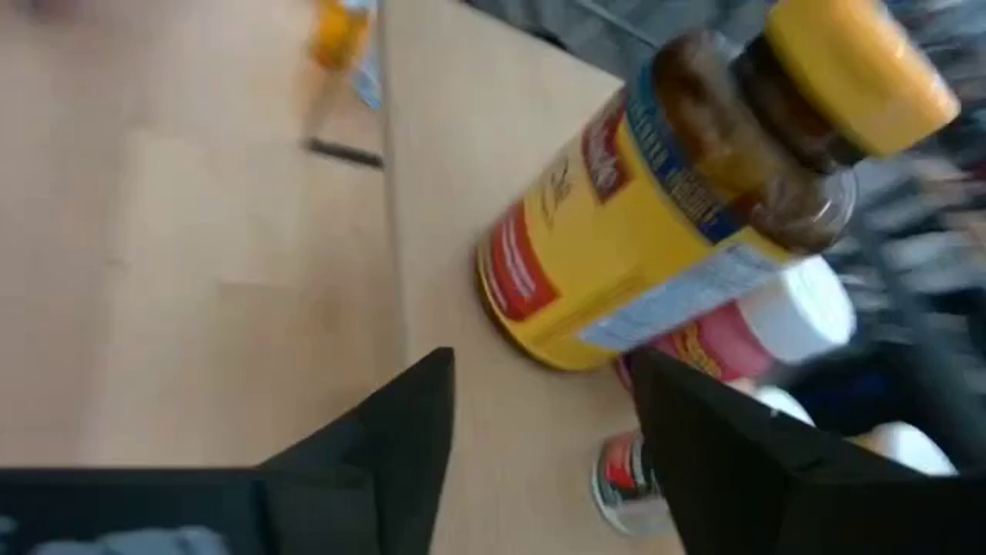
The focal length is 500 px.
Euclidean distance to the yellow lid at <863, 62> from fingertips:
9.0 cm.
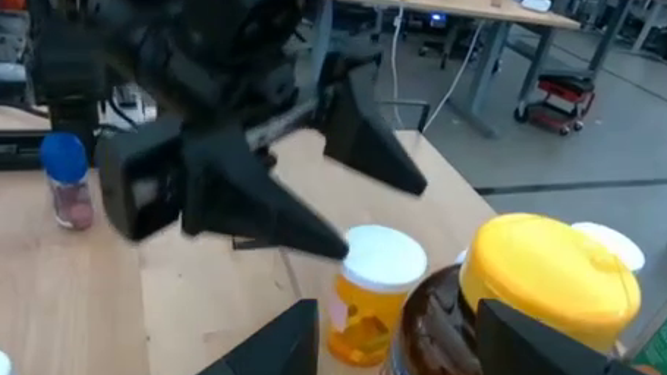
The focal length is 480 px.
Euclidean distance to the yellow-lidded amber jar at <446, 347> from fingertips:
4.0 cm.
